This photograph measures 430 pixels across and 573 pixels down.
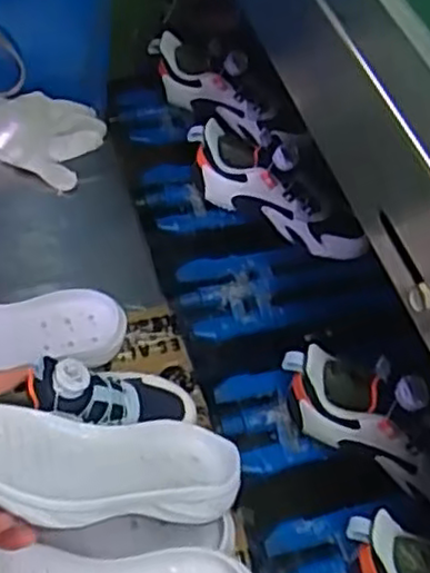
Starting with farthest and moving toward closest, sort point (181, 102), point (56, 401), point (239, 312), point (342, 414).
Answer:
1. point (181, 102)
2. point (239, 312)
3. point (342, 414)
4. point (56, 401)

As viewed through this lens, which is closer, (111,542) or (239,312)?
(111,542)

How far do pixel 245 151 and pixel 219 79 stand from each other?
108 millimetres

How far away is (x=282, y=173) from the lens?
0.78 metres

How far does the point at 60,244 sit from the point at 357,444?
0.35 m

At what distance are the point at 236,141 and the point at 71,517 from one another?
44.2 cm

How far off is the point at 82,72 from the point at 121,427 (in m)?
0.43

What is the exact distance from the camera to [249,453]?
2.312 feet

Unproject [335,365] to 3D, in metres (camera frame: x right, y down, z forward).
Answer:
(0.106, 0.068, 0.671)

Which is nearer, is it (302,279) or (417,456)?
(417,456)

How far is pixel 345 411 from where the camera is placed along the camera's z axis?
660 millimetres

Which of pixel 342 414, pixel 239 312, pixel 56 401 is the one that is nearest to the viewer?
pixel 56 401

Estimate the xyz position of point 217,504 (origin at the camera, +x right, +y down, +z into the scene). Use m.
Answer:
(0.001, 0.160, 0.572)

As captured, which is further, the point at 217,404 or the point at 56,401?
the point at 217,404

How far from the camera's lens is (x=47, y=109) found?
0.79m

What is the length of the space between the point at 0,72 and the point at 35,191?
0.438ft

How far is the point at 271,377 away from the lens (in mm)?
735

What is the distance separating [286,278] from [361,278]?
3.30 inches

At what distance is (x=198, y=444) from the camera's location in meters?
0.60

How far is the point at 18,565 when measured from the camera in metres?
0.55

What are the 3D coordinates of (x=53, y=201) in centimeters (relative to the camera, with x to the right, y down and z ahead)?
(-17.2, -9.1, 77.0)

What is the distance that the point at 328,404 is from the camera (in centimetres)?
66.5

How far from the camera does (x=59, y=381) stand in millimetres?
572
